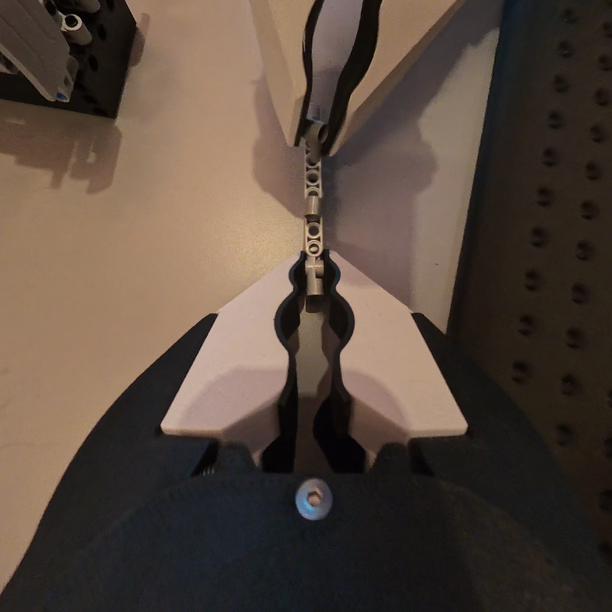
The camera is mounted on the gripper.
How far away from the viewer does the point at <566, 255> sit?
14.2 centimetres.
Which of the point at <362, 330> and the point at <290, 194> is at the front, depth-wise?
The point at <362, 330>.
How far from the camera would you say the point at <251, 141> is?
15.6 centimetres.
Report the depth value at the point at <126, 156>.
15.2 centimetres.
